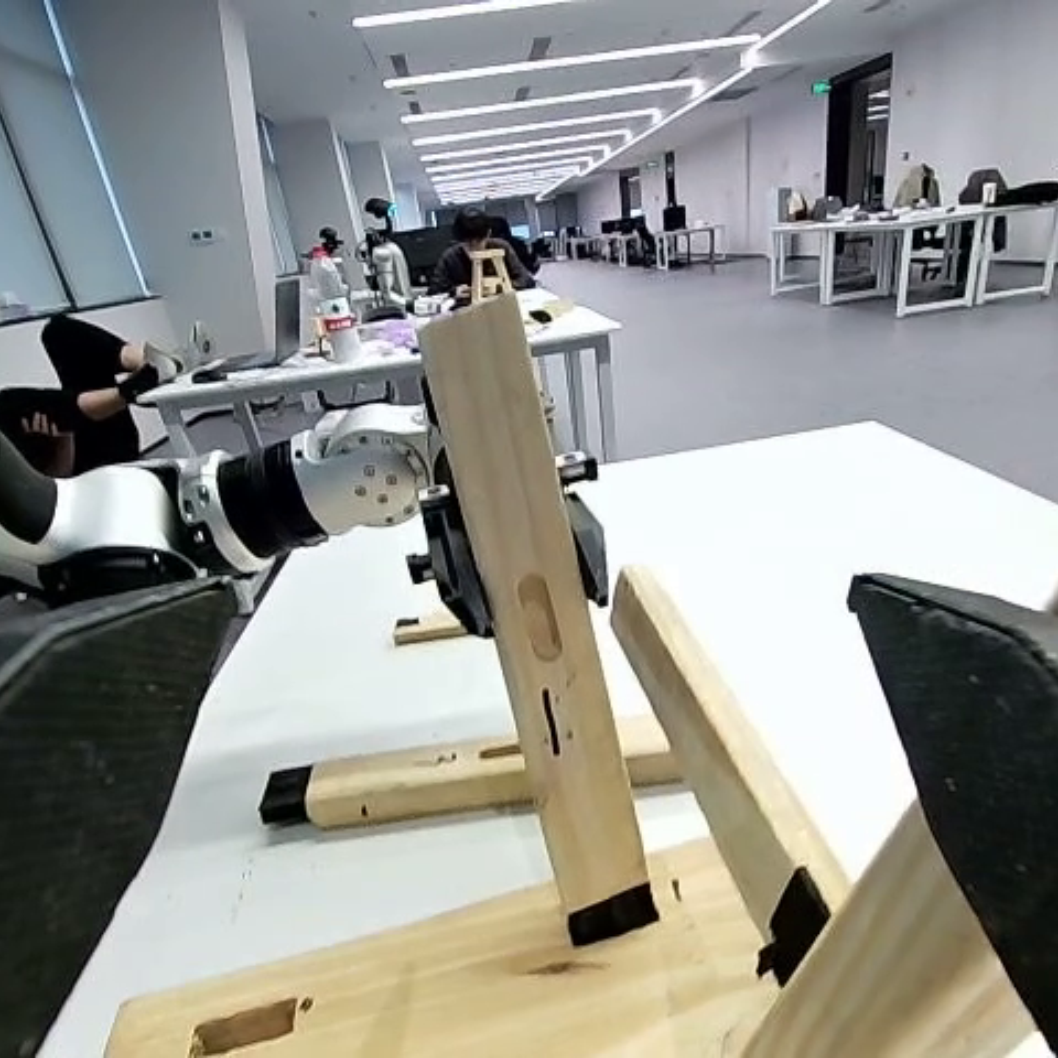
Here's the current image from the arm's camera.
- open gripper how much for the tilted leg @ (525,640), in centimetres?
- around 3.5 centimetres
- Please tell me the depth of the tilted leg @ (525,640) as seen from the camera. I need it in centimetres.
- around 23.9 centimetres
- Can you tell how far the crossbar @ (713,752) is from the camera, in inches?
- around 7.3 inches
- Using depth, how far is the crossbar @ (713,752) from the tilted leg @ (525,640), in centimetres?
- around 7.8 centimetres
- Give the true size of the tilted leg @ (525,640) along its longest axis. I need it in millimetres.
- around 236 millimetres
